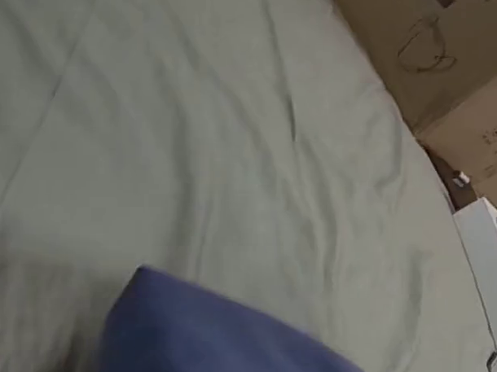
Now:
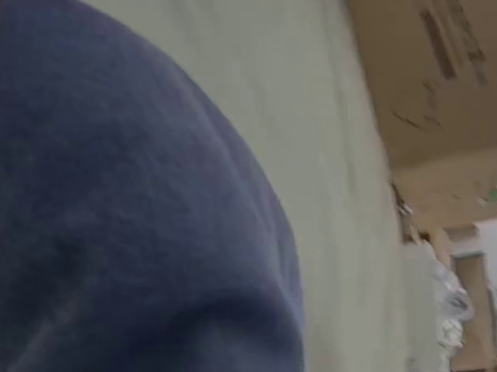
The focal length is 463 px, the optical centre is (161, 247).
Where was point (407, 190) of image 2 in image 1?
[449, 150]
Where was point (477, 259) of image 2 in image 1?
out of view
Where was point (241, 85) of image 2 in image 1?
out of view
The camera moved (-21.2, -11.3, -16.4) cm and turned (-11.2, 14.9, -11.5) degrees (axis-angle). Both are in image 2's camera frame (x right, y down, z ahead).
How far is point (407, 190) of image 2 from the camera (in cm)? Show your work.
In image 1: (449, 150)
Lens distortion: too large to triangulate
Depth ≈ 104.0 cm
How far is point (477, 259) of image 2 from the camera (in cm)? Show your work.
In image 1: out of view, so can't triangulate
Depth ≈ 174.5 cm
